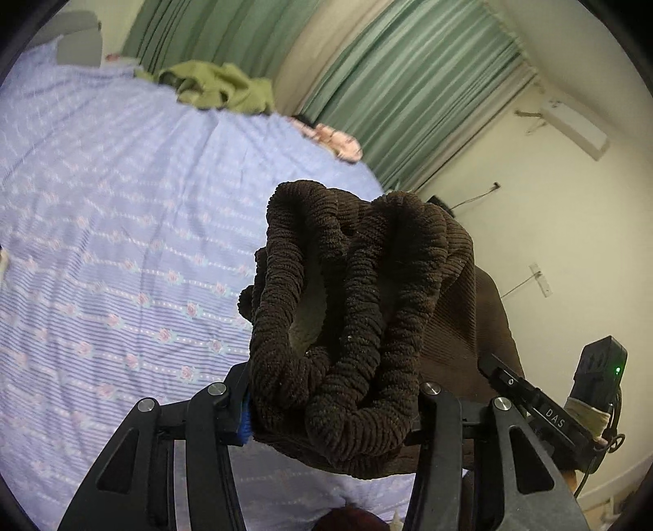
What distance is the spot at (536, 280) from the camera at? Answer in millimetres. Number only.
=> 1559
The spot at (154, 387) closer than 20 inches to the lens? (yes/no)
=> Yes.
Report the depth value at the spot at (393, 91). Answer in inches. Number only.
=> 64.0
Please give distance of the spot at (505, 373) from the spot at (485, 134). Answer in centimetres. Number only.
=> 294.1
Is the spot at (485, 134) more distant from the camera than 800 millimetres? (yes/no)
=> Yes.
